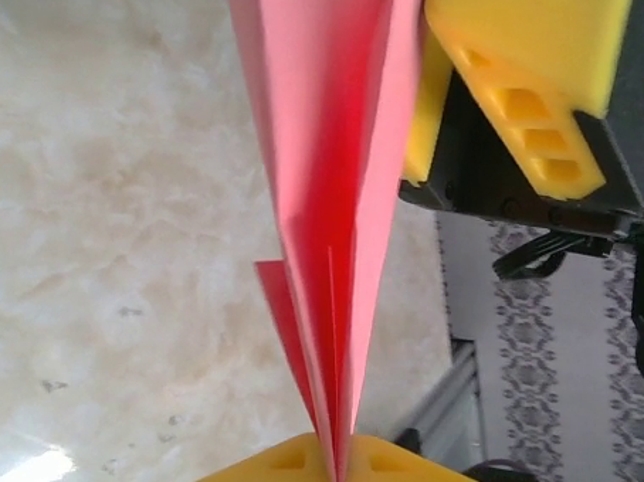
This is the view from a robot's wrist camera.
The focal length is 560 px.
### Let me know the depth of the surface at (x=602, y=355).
0.667m

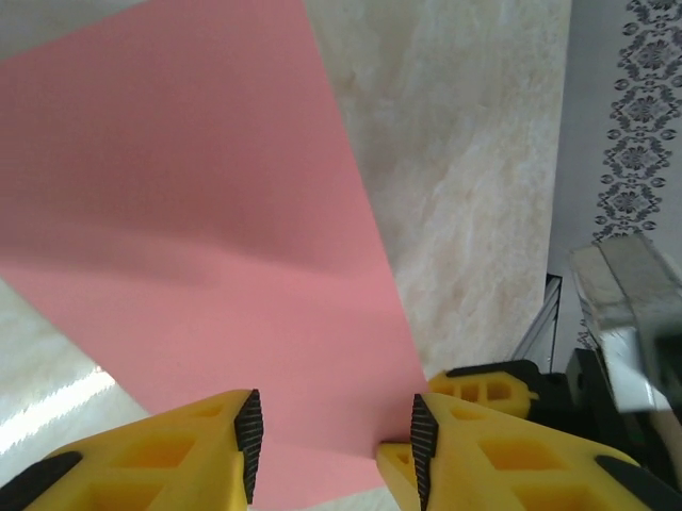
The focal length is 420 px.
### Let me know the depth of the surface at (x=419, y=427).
0.088m

